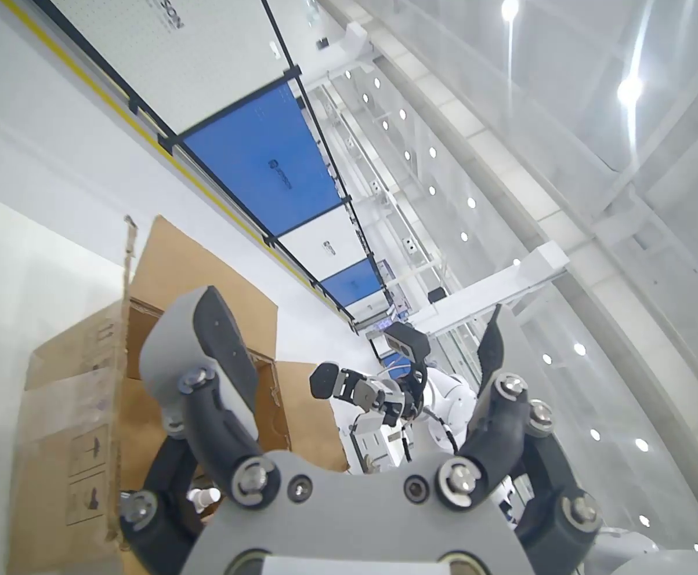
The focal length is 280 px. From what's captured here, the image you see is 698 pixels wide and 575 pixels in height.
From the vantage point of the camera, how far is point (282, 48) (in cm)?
187.4

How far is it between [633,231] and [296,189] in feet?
26.48

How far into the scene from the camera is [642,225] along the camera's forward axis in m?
5.93

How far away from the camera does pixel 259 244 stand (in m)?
3.19

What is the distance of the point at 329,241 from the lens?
388.6 cm

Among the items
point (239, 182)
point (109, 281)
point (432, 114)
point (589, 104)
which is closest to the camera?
point (109, 281)

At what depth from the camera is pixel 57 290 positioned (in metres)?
0.39

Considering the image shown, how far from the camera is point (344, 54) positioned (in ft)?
26.66

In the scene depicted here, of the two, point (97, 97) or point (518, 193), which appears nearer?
point (97, 97)

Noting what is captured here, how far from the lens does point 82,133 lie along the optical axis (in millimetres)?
1392

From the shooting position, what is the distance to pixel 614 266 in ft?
20.95

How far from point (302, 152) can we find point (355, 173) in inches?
276.83

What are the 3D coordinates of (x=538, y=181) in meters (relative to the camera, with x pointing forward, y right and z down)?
(7.262, 5.150, -2.905)

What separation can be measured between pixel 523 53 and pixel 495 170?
271.5 cm

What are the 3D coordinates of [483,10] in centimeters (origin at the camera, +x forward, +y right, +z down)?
(630.5, 326.6, -686.2)

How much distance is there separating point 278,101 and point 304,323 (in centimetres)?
233.9

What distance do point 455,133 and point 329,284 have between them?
661.7 centimetres

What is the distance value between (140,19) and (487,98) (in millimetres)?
8646

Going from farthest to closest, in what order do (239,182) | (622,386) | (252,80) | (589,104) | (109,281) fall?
1. (622,386)
2. (589,104)
3. (239,182)
4. (252,80)
5. (109,281)

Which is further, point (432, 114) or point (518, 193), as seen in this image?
point (432, 114)

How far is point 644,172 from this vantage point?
5.26m

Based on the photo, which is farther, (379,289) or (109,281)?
(379,289)

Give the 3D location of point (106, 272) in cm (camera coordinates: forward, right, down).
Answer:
(47.5, -41.8, -2.7)
